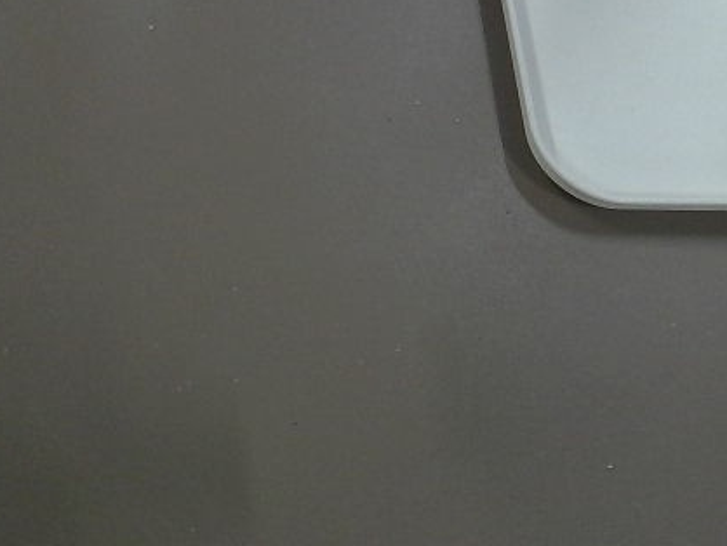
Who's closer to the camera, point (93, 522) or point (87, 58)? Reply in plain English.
In the comparison between point (93, 522) and point (87, 58), the closer to the camera is point (93, 522).
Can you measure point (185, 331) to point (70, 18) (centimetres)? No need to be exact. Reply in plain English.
The segment joining point (185, 331) and point (70, 18) has a length of 13 cm.
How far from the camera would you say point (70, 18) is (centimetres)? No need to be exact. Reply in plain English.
The distance between the lens and point (70, 18) is 31 cm.
